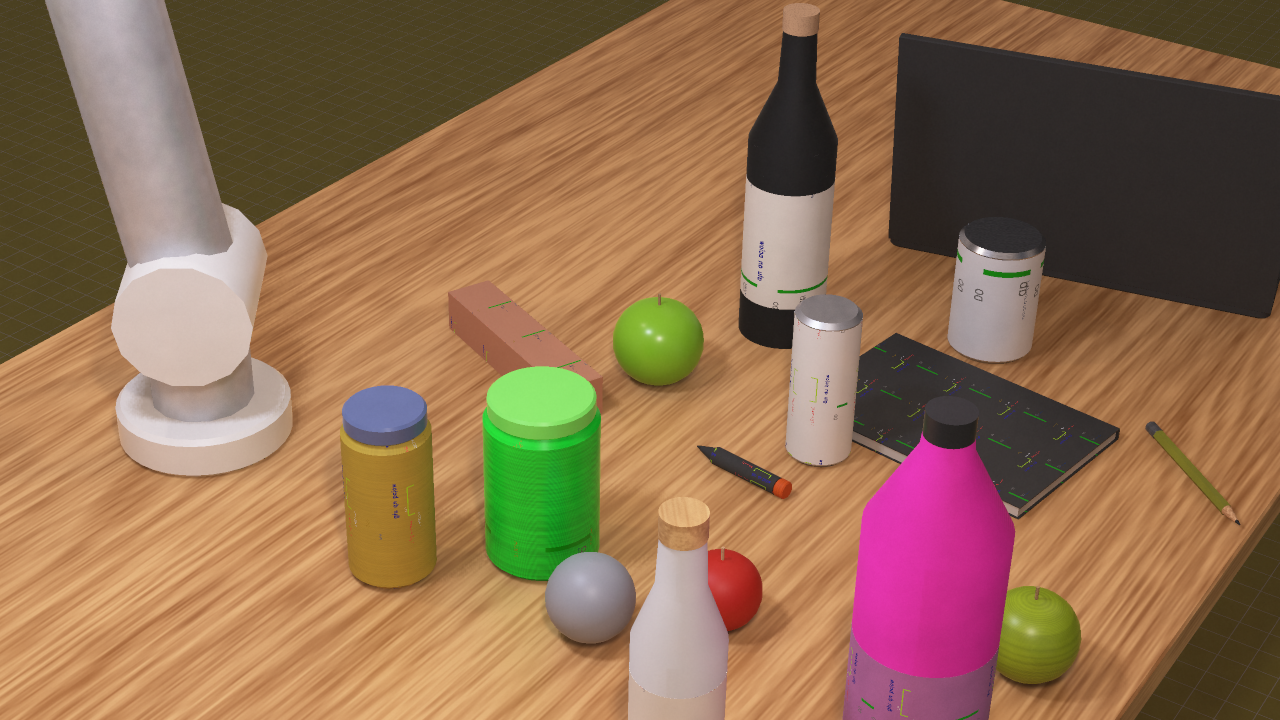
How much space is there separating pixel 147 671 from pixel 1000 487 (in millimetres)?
660

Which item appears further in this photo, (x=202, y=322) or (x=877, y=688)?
(x=202, y=322)

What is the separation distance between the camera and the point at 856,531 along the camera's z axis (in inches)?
61.25

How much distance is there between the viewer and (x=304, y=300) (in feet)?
6.032

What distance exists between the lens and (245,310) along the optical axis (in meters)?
1.533

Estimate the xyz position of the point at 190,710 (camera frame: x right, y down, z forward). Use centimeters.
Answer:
(-30.3, 23.6, 136.8)

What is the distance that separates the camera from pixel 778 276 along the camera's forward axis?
1.746 m

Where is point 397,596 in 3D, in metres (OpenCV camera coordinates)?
(-0.176, 0.172, 1.477)

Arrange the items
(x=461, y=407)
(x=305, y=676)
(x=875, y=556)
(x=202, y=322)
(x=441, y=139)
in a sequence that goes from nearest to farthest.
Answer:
(x=875, y=556), (x=305, y=676), (x=202, y=322), (x=461, y=407), (x=441, y=139)

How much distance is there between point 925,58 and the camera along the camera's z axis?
181.0 centimetres

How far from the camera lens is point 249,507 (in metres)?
1.566

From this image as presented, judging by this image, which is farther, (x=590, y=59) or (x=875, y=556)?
(x=590, y=59)

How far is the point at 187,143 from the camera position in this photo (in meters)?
1.498

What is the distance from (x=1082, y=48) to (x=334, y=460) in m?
1.159

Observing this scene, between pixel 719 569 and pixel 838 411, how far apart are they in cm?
22.8

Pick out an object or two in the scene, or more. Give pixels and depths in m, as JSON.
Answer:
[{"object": "box", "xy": [511, 335], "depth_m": 1.719}, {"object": "laptop", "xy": [1092, 170], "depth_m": 1.815}]

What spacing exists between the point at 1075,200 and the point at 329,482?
725mm

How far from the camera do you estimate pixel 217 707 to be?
1.371 meters
